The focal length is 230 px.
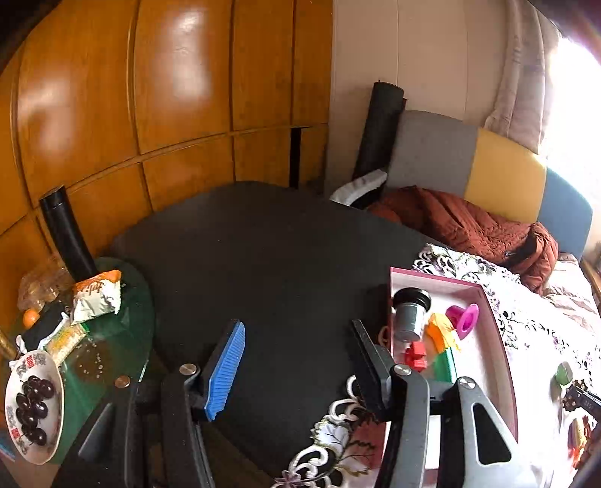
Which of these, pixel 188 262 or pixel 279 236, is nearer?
pixel 188 262

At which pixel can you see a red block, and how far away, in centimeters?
(416, 355), 22.4 centimeters

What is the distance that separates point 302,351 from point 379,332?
11.0cm

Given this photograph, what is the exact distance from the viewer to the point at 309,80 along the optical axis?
106.1 cm

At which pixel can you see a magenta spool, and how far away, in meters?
(464, 318), 0.254 meters

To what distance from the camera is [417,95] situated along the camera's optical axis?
977 millimetres

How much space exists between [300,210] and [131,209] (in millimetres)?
541

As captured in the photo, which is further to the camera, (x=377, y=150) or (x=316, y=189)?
(x=316, y=189)

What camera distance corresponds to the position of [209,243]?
46.7 cm

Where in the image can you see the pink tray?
(493,361)

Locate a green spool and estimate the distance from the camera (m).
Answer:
[445, 367], 0.207 m

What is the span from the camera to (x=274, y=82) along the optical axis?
2.914 feet

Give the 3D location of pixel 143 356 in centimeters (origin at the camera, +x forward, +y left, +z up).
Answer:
(24.3, 22.1, -15.3)

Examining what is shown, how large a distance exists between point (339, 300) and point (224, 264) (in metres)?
0.217

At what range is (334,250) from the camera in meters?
0.456

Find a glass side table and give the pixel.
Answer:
(110, 338)

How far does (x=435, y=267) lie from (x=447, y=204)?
470 mm

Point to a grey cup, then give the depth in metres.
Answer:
[411, 320], 0.256 metres

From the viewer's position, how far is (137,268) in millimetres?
393

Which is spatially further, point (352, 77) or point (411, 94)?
point (352, 77)

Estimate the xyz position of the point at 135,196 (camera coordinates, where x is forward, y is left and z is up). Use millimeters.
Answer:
(598, 526, 162)

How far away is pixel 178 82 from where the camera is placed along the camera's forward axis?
55.3 centimetres

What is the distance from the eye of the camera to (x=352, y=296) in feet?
1.152
